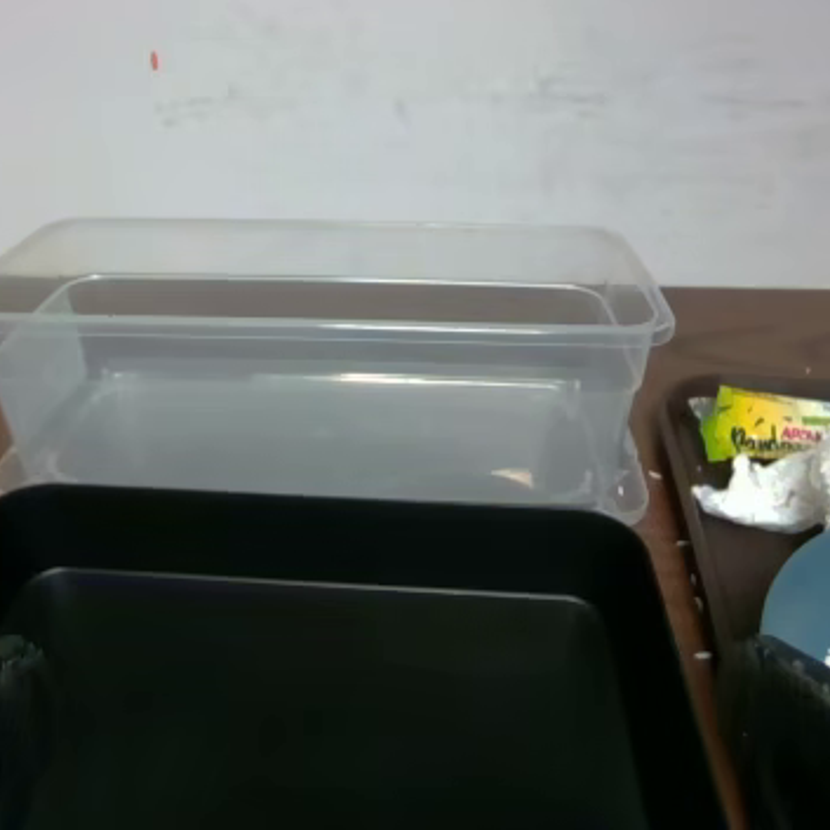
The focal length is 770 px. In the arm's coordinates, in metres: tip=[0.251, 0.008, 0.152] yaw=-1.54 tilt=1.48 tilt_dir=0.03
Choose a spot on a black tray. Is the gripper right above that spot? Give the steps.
Black tray: at (309, 666)
Going straight down, the gripper lands: below the picture
Error right in the picture ~ -0.027 m
Error up in the picture ~ 0.137 m
Picture right, in the arm's axes = (cos(yaw), sin(yaw)) = (cos(-1.54), sin(-1.54)) = (0.031, -1.000)
Picture up, in the arm's axes = (-sin(yaw), cos(yaw)) = (1.000, 0.031)
Move = error right * picture right + error up * picture up = -0.027 * (0.031, -1.000) + 0.137 * (1.000, 0.031) = (0.136, 0.031) m
Target = tip + move = (0.251, 0.008) + (0.136, 0.031) = (0.387, 0.039) m
Length of the move = sqrt(0.136**2 + 0.031**2) = 0.139 m
Lined up (within 0.02 m)? 0.139 >= 0.02, so no
